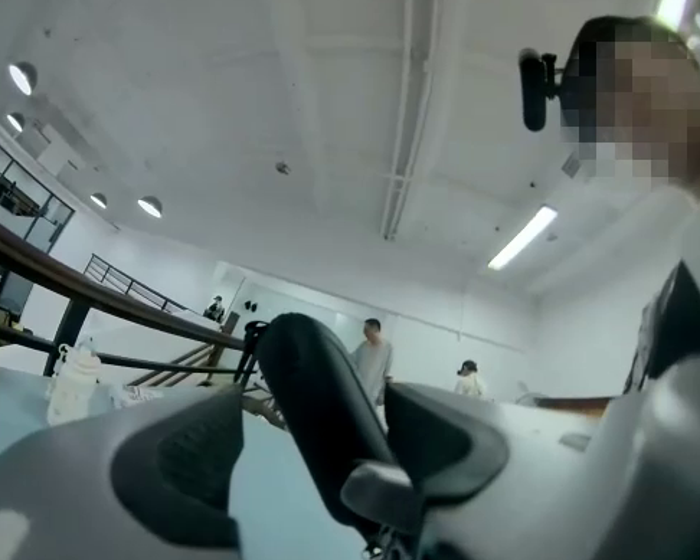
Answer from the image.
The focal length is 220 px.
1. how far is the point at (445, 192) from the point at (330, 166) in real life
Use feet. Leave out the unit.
6
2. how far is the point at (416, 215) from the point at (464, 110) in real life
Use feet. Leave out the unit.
6
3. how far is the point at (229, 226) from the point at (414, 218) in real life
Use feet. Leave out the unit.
12
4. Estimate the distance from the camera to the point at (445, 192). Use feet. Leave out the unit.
9
